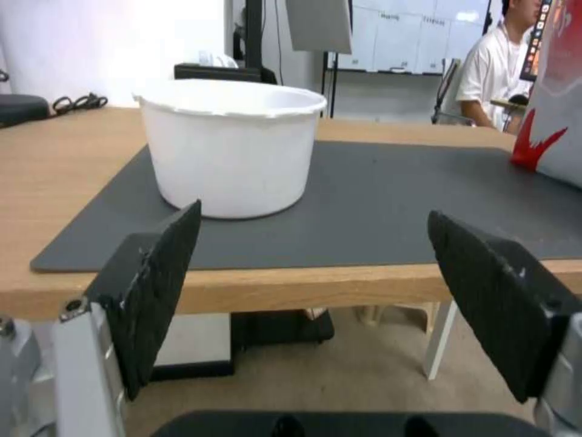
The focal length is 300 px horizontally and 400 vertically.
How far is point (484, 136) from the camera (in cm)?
84.4
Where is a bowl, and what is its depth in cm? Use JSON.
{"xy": [231, 146], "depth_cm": 29.4}
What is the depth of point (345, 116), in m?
3.243
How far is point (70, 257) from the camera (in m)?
0.262
